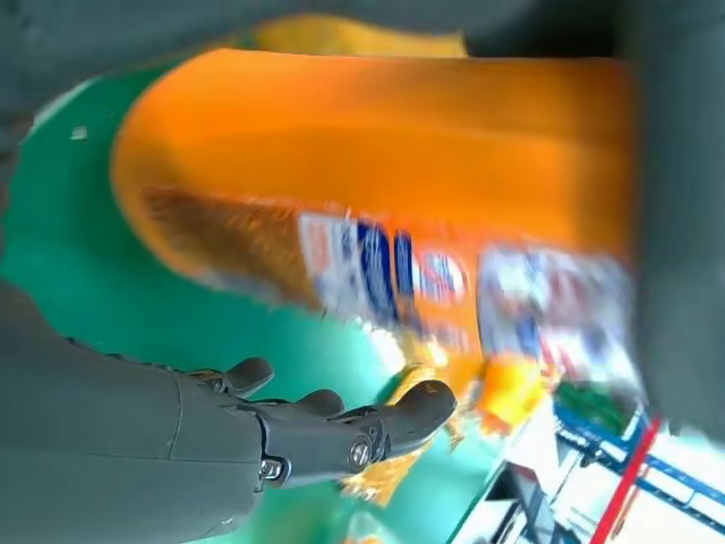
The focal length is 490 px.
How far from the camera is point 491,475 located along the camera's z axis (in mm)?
732

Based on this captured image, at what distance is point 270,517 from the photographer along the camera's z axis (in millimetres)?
357

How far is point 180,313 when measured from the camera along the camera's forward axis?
0.794ft

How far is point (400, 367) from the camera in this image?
41.5cm

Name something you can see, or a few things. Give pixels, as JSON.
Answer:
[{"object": "held bottle", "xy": [384, 193]}]
